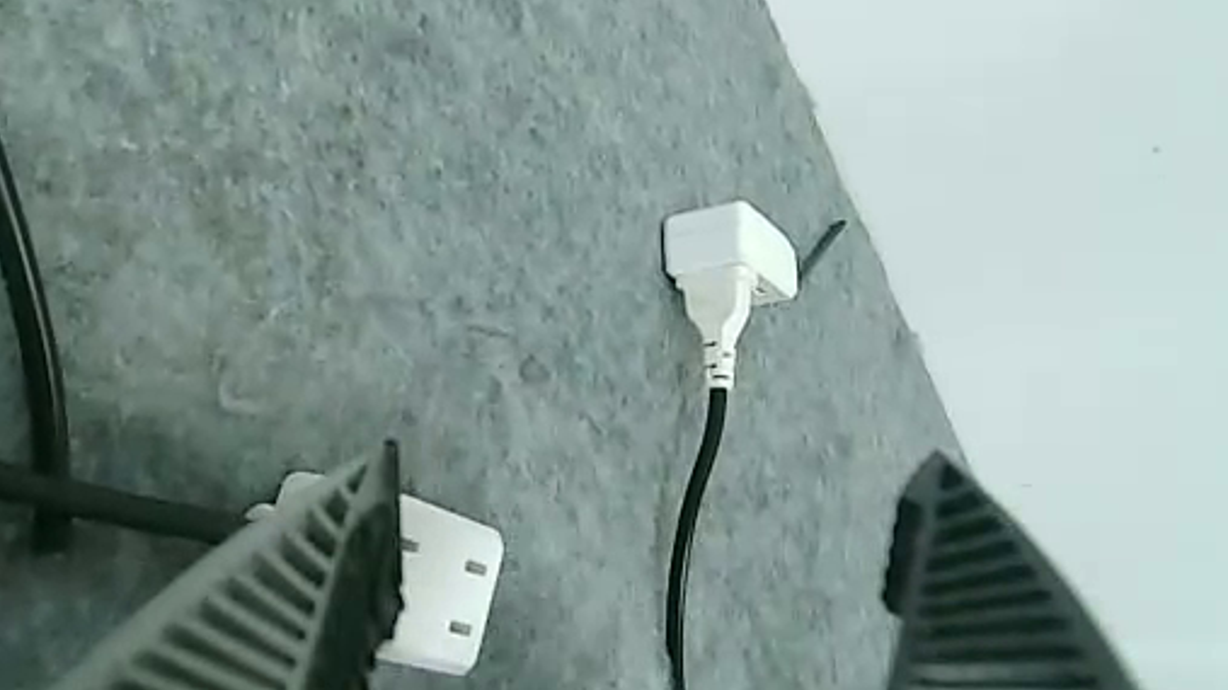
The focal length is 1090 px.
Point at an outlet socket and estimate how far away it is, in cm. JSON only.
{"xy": [434, 589], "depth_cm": 20.8}
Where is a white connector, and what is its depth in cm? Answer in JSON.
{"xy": [730, 257], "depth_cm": 33.8}
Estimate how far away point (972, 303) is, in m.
0.547
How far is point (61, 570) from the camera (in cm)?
16.6
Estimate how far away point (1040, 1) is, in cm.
42.8
